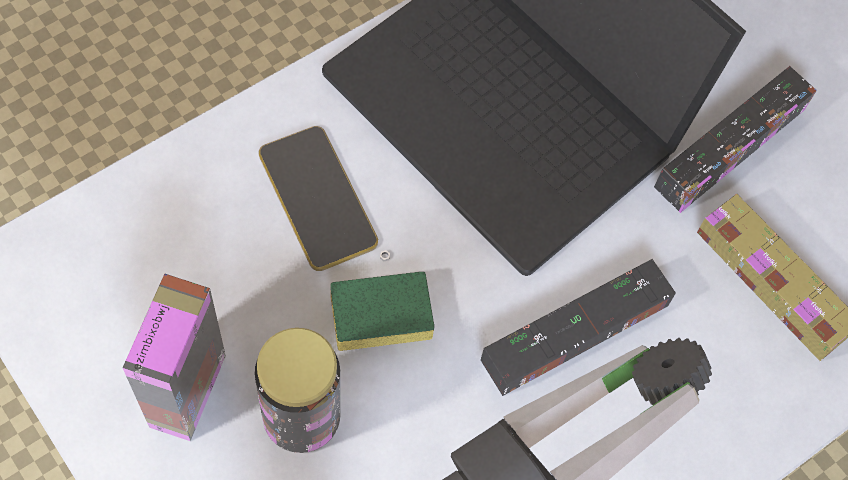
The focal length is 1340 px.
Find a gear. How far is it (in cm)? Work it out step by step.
Pixel: (671, 369)
Edge pixels: (633, 378), (708, 361)
Apparent size = sqrt((708 - 633)**2 + (378 - 361)**2) = 77 px
Actual size ~ 5.6 cm
Depth = focal length * actual size / apparent size = 1340 * 5.6 / 77 = 97.5 cm
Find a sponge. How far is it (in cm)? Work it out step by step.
Pixel: (381, 311)
Edge pixels: (333, 317), (430, 304)
Apparent size = sqrt((430 - 333)**2 + (317 - 304)**2) = 98 px
Actual size ~ 9.6 cm
Depth = focal length * actual size / apparent size = 1340 * 9.6 / 98 = 131.3 cm
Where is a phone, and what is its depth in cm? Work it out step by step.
Pixel: (318, 198)
Edge pixels: (285, 213), (350, 182)
Apparent size = sqrt((350 - 285)**2 + (213 - 182)**2) = 72 px
Actual size ~ 7.5 cm
Depth = focal length * actual size / apparent size = 1340 * 7.5 / 72 = 139.6 cm
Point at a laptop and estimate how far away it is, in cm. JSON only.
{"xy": [536, 103], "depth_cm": 144.1}
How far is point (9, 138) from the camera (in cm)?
208.1
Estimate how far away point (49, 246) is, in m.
1.354
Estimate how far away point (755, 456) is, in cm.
130.3
